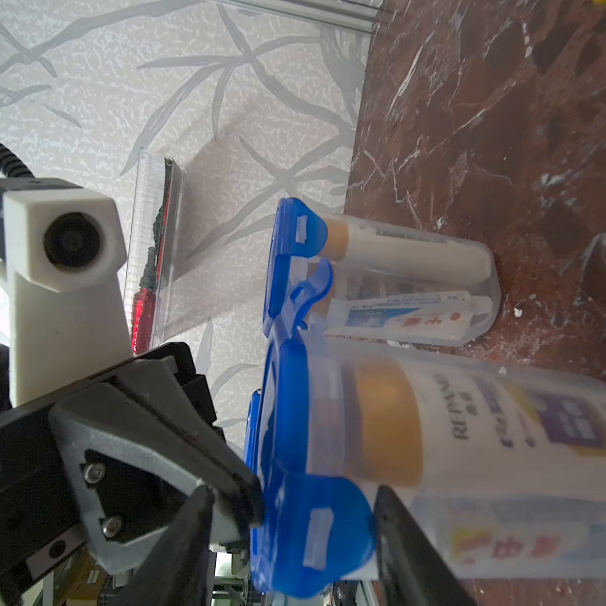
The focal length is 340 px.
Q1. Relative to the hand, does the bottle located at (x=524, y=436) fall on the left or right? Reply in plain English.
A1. My answer: right.

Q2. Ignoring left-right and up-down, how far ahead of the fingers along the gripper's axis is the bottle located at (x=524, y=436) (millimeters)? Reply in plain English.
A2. Estimated 16 mm.

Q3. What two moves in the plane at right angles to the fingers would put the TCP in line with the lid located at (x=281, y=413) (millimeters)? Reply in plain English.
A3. 3 mm to the left and 20 mm up to line up with the lid located at (x=281, y=413).

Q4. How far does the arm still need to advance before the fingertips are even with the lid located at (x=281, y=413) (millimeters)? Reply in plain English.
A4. 10 mm.

